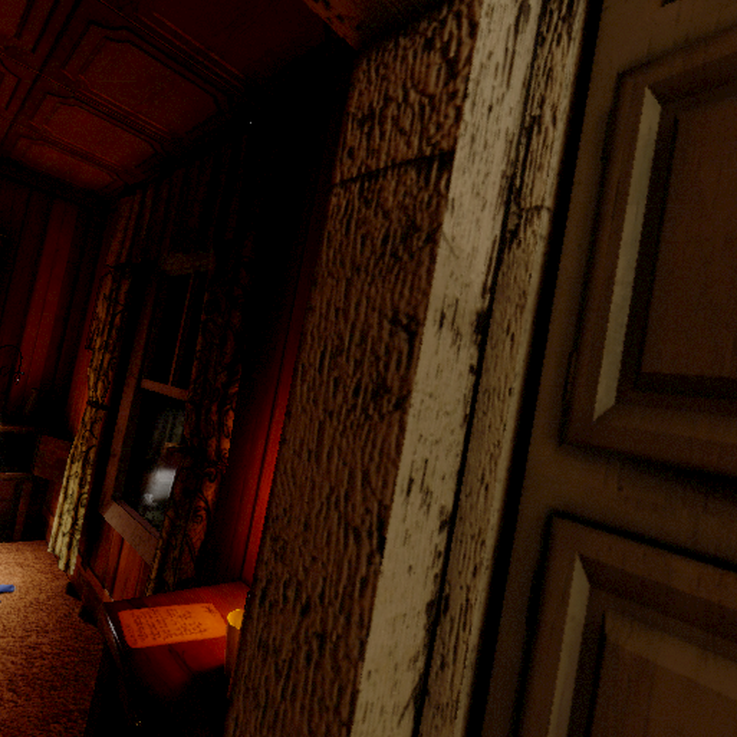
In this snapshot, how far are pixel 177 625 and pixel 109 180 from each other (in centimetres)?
346

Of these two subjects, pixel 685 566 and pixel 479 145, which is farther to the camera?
pixel 479 145

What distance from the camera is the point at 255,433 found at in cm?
187

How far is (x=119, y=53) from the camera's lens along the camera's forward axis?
201 cm

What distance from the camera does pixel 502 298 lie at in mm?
636

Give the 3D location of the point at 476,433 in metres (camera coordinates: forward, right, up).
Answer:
(0.62, 0.14, -0.09)

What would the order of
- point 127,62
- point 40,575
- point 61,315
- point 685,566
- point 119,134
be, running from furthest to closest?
1. point 61,315
2. point 40,575
3. point 119,134
4. point 127,62
5. point 685,566

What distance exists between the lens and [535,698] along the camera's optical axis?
1.78 feet

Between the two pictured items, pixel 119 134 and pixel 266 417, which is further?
pixel 119 134

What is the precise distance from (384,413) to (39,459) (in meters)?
3.94

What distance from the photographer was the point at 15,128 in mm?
2886

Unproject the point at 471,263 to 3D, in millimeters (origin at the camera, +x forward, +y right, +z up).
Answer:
(592, 129, 132)

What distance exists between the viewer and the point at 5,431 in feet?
10.7

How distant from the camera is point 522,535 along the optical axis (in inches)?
23.4

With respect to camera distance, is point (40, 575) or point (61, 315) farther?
point (61, 315)

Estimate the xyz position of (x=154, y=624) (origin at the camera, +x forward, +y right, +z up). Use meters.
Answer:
(1.31, -0.63, -0.76)

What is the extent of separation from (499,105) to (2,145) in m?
4.05

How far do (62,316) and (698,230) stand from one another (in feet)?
14.7

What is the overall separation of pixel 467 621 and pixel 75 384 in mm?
4068

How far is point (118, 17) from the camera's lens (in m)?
1.80

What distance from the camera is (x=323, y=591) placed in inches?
22.1

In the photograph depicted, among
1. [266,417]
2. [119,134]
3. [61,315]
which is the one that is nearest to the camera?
[266,417]

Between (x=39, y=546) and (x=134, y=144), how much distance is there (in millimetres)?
3075
